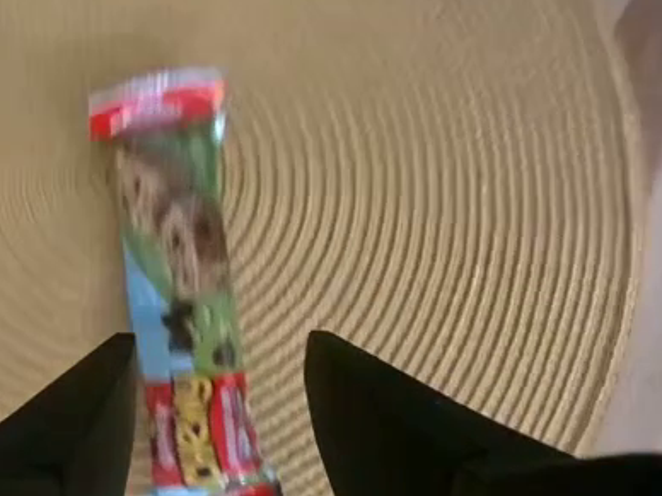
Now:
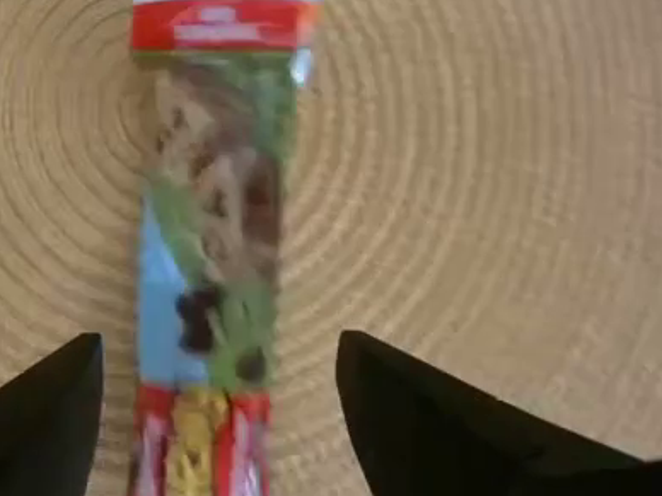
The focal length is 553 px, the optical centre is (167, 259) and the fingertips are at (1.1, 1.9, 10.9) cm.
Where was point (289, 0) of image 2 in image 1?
[203, 84]
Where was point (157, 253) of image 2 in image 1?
[141, 285]
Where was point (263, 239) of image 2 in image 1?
[215, 259]
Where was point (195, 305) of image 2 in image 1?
[174, 317]
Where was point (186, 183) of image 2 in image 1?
[151, 231]
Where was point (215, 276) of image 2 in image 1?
[184, 293]
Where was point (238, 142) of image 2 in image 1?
[184, 192]
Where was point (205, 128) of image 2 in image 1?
[158, 186]
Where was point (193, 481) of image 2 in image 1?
[199, 447]
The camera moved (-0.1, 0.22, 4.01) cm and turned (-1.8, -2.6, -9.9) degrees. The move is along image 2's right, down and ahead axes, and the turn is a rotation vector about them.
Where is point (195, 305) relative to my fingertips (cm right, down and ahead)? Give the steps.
Match in image 1: (174, 317)
Lens distortion: small
Corrected for the turn = (174, 317) rotated by (1.8, 2.6, 9.9) degrees = (190, 302)
Shift in x = 190 - 195 = -5 px, too small to triangulate
Depth ≈ 12.1 cm
Right of the camera = (x - centre x) × depth / focal length = (195 - 167) × 12.1 / 553 = 0.6 cm
Down from the camera = (y - centre y) × depth / focal length = (305 - 259) × 12.1 / 553 = 1.0 cm
Offset = (right, down, depth) - fingertips = (0.6, 1.0, 12.1) - (1.1, 1.9, 10.9) = (-0.5, -0.9, 1.2) cm
Between the fingers? maybe
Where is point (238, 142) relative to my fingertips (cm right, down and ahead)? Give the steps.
Match in image 1: (184, 192)
Lens distortion: small
Corrected for the turn = (184, 192) rotated by (1.8, 2.6, 9.9) degrees = (222, 180)
Shift in y = 180 - 142 = 38 px
Pixels from centre = 180 - 259 = -79 px
Depth = (focal length × move down - pixels from centre × move ahead) / shift = (553 × 0.22 - (-79) × 4.01) / 38 = (121.66 - (-316.79)) / 38 = 438.45 / 38 = 11.5 cm
Right of the camera = (x - centre x) × depth / focal length = (238 - 167) × 11.5 / 553 = 1.5 cm
Down from the camera = (y - centre y) × depth / focal length = (142 - 259) × 11.5 / 553 = -2.4 cm
Offset = (right, down, depth) - fingertips = (1.5, -2.4, 11.5) - (1.1, 1.9, 10.9) = (0.4, -4.3, 0.6) cm
Between the fingers? no
